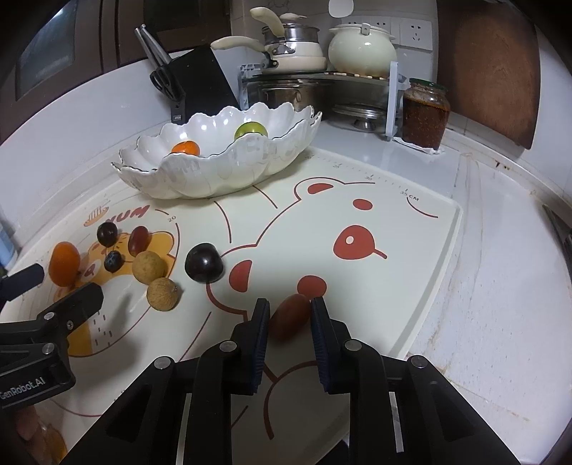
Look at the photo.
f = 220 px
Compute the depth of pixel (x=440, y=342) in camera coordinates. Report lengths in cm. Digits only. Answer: 10.6
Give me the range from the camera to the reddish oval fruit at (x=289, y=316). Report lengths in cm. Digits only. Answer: 11.6
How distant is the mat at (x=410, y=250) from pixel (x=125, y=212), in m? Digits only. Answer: 0.333
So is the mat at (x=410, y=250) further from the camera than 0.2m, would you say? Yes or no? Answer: no
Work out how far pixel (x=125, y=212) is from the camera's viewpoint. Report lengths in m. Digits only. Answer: 0.236
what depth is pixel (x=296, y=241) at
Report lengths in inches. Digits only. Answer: 7.0
